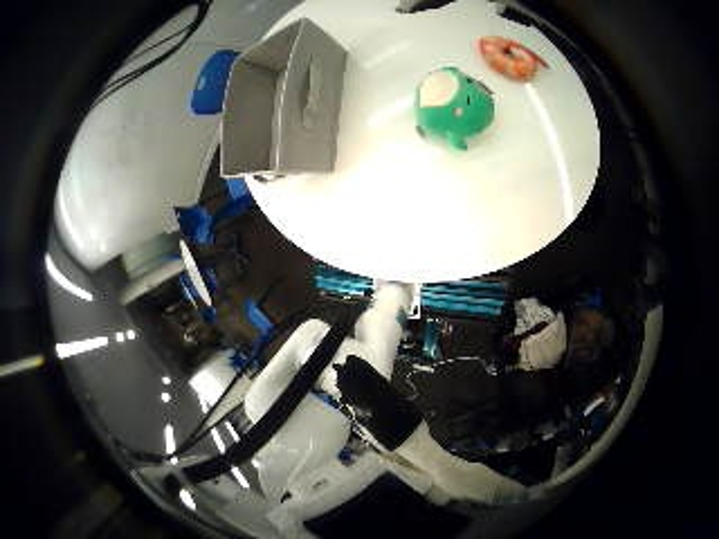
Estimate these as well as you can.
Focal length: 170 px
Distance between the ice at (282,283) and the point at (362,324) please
I can't tell, because I don't see any ice.
Where in the image can you see a round white table?
(450,225)
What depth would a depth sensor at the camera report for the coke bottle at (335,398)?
I'd need a view that shows the coke bottle, and this one doesn't.
Compute the depth of the point at (326,185) in camera coordinates.
That's 378 mm.
